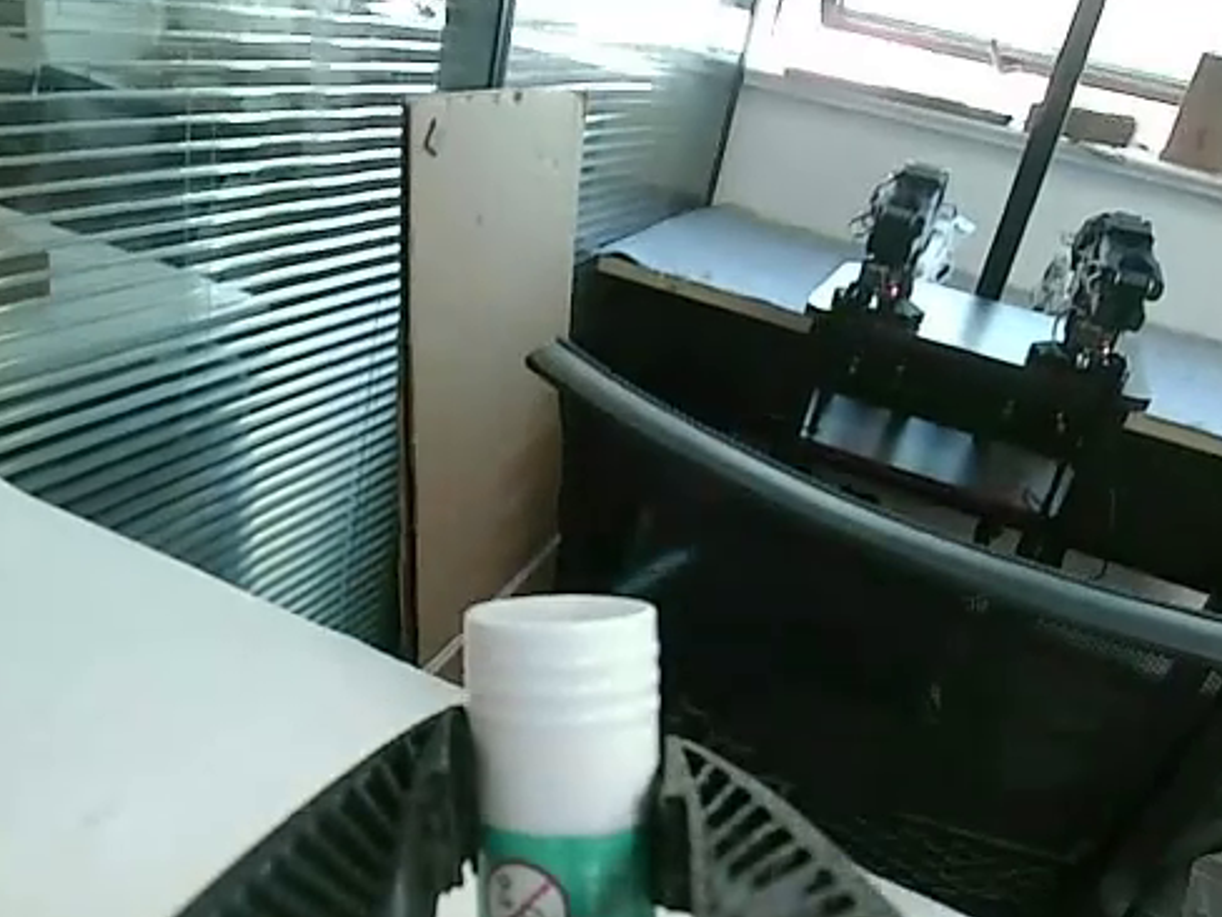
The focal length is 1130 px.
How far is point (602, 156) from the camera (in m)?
1.597
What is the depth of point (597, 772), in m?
0.127
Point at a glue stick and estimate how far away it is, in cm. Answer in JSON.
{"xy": [562, 667], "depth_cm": 12.3}
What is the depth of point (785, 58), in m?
2.009
